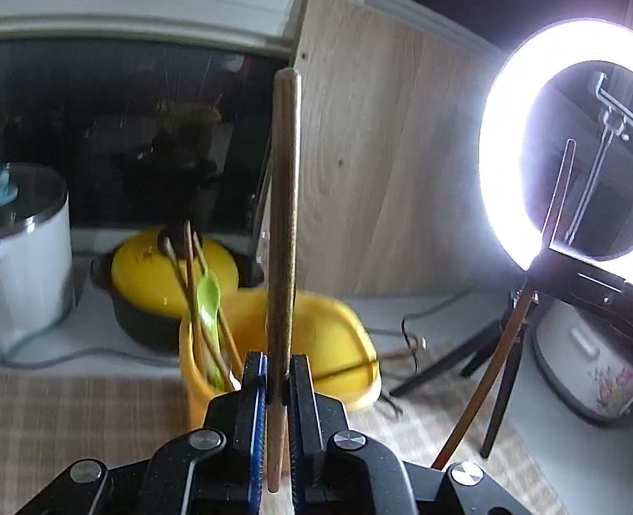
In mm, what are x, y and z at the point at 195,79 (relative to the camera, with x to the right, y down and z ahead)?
(-152, -236, 447)

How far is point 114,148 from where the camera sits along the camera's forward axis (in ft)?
1.498

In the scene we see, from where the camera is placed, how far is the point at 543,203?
308 millimetres

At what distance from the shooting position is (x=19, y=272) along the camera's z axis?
11.20 inches

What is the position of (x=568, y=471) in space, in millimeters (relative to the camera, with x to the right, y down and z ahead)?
(369, 293, 394)

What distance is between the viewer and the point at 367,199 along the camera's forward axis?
52.6 centimetres

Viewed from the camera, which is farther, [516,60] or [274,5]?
[274,5]

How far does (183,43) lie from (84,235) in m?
0.308

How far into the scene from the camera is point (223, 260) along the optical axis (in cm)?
42.7

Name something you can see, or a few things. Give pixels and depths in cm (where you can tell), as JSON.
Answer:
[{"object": "green spoon", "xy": [209, 298], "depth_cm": 27.5}, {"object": "yellow utensil holder", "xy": [210, 373]}]

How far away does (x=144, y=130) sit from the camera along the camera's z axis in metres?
0.460

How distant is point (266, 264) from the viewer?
0.503 meters

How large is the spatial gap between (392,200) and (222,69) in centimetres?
29.8

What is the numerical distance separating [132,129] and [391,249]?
416 millimetres

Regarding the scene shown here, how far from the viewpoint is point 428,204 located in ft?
1.893

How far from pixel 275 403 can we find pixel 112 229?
0.508 metres

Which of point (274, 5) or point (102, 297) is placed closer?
point (274, 5)

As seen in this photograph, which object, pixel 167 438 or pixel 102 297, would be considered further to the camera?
pixel 102 297
